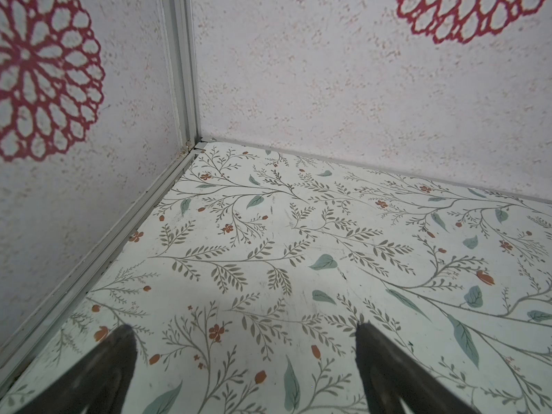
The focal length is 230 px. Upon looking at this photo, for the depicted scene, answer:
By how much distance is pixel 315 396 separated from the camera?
0.18 meters

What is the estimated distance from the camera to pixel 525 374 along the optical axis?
217mm

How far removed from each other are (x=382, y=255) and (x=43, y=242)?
376 mm

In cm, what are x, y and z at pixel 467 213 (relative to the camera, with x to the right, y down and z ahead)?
(26.5, 0.9, 36.0)

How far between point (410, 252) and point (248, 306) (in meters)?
0.20

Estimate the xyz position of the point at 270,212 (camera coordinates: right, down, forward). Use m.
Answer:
(-0.009, 0.006, 0.315)

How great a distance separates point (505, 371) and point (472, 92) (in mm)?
340

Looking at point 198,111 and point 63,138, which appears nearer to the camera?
point 63,138

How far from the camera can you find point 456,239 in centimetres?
31.9

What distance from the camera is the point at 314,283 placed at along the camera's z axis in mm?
247

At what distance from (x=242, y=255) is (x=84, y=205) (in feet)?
0.68

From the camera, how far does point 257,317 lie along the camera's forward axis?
0.700 feet

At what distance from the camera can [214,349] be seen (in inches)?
7.47

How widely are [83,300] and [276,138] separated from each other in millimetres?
381

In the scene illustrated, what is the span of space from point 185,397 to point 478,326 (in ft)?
0.86

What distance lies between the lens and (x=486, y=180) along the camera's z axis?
447 millimetres

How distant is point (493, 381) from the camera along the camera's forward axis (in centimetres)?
20.9

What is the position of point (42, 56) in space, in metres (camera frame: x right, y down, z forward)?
(-0.216, -0.131, 0.190)

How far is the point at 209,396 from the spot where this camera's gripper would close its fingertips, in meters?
0.12

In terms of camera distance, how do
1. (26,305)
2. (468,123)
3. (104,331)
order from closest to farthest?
(104,331), (26,305), (468,123)

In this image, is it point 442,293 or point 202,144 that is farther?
point 202,144

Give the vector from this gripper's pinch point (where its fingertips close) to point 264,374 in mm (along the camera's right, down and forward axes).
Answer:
(2, 73, 90)

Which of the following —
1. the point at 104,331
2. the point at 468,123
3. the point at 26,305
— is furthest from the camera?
the point at 468,123

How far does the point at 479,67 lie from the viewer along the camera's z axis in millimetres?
357

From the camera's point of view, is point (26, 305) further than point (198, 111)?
No

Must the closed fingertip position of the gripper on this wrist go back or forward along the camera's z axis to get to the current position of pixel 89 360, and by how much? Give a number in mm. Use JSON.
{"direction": "back", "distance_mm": 27}

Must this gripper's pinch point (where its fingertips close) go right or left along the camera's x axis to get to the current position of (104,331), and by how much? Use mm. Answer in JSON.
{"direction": "left", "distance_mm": 135}
